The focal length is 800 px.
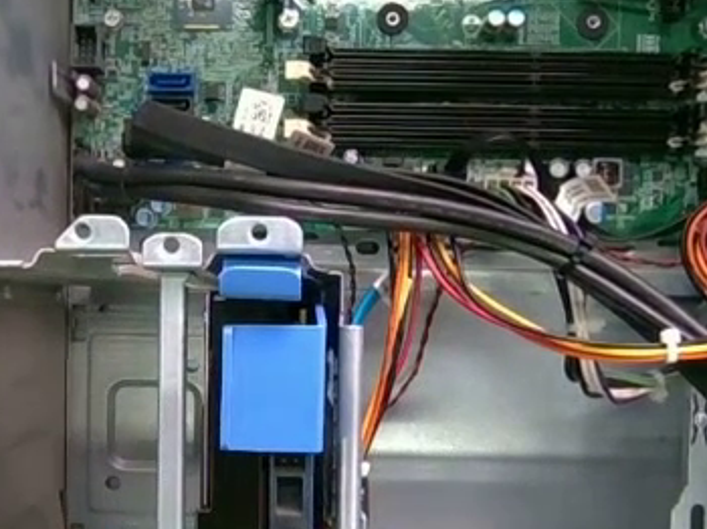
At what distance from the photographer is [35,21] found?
0.268 metres

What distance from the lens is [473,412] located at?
32.7 centimetres

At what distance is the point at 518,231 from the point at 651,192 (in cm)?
9.6

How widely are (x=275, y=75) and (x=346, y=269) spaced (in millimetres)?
78

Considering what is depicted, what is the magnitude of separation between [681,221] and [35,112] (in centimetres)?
23.9

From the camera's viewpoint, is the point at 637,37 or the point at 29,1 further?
the point at 637,37

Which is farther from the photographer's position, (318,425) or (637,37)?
(637,37)

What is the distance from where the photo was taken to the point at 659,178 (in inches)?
12.61

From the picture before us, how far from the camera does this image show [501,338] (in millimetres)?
331

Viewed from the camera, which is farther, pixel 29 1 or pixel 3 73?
pixel 29 1

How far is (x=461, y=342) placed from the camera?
0.329m

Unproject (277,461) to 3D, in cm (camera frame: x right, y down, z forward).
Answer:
(-1.6, 4.2, 16.7)

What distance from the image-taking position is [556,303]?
32.8cm

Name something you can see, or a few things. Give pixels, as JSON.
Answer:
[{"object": "drive cage", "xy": [150, 447]}]

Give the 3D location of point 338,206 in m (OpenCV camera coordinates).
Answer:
(-0.005, -0.017, 0.239)

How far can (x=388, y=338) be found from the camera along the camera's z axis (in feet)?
0.828

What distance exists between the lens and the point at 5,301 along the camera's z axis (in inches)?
9.20

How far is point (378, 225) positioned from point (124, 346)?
131 mm
